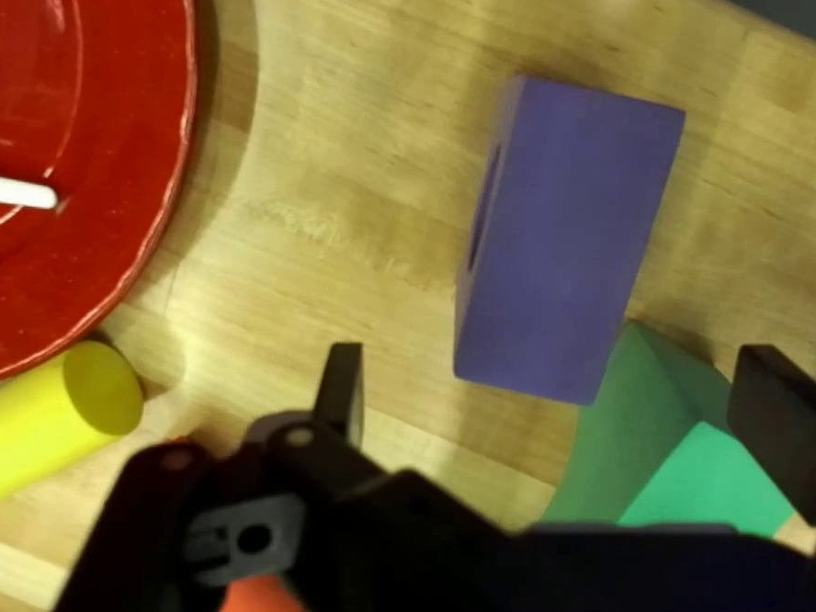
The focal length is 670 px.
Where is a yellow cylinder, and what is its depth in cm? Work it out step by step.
Position in the image: (26, 428)
Opposite edges: (1, 386), (49, 475)
Size in pixels = √((49 - 1)² + (475 - 386)²) = 101 px
Real size ≈ 3.6 cm
Depth = focal length × real size / size in pixels = 670 × 3.6 / 101 = 23.9 cm
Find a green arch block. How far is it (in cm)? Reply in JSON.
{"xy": [635, 431], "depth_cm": 19.6}
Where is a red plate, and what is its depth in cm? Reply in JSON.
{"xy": [124, 202], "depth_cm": 22.4}
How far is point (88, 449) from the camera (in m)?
0.239
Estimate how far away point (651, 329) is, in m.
0.240
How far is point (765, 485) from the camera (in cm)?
17.3
